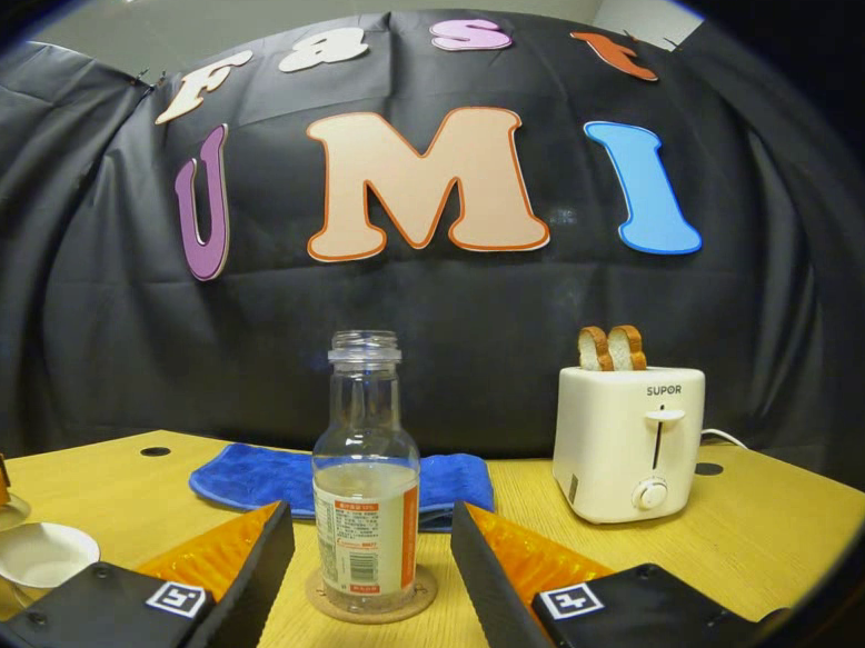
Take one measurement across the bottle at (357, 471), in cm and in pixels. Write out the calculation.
Real size: about 5.7 cm
Endpoints: (312, 475), (418, 468)
Apparent size = sqrt((418 - 312)^2 + (475 - 468)^2) = 106 px
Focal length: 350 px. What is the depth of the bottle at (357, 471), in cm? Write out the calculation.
Depth = focal length * real size / apparent size = 350 * 5.7 / 106 = 18.8 cm
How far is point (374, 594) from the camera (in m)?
0.175
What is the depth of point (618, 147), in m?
0.405
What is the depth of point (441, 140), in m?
0.474
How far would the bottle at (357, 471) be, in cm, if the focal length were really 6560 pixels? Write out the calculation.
Depth = focal length * real size / apparent size = 6560 * 5.7 / 106 = 352.8 cm
